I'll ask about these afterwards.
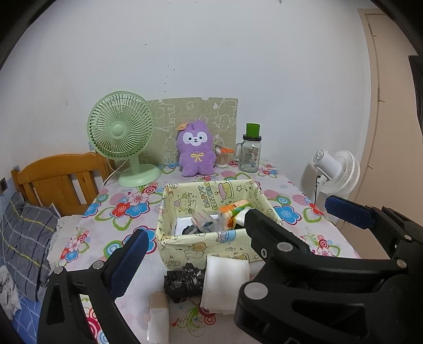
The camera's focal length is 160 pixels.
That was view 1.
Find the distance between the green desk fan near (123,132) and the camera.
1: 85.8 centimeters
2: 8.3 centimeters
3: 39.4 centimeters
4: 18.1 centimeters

3

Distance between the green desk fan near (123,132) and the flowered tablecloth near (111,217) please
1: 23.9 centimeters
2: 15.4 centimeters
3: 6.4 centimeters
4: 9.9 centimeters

1

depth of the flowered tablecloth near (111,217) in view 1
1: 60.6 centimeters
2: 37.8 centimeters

2

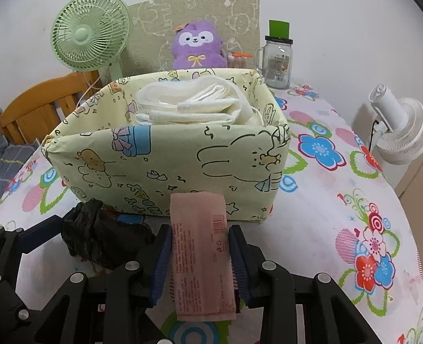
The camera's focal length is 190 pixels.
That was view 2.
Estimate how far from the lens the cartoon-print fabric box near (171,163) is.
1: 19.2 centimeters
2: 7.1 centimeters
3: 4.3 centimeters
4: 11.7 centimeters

4

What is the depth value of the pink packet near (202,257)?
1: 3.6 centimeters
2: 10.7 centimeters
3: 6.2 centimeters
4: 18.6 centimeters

2

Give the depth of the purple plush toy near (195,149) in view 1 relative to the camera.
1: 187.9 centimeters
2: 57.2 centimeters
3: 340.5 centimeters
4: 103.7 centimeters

2

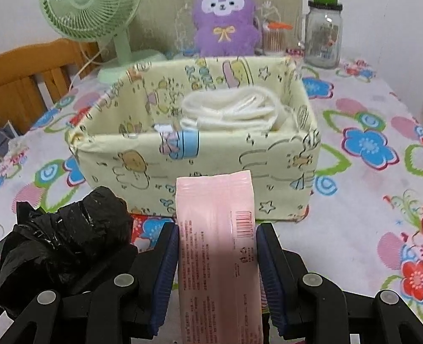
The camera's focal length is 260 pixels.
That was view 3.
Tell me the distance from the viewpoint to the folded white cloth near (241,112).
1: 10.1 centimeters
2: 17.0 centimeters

2

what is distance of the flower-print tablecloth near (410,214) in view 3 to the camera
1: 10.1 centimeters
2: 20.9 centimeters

2

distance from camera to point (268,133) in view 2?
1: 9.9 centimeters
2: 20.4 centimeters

1

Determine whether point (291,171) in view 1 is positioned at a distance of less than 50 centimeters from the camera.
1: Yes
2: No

2

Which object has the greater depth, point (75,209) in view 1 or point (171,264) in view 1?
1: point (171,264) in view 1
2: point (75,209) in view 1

2

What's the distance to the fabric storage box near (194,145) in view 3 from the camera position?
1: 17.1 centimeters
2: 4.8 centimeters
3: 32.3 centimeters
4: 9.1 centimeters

1

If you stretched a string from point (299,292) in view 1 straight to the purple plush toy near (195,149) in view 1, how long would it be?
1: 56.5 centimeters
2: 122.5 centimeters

1

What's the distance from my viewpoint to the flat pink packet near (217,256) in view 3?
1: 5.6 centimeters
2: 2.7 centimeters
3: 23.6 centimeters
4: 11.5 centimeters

4

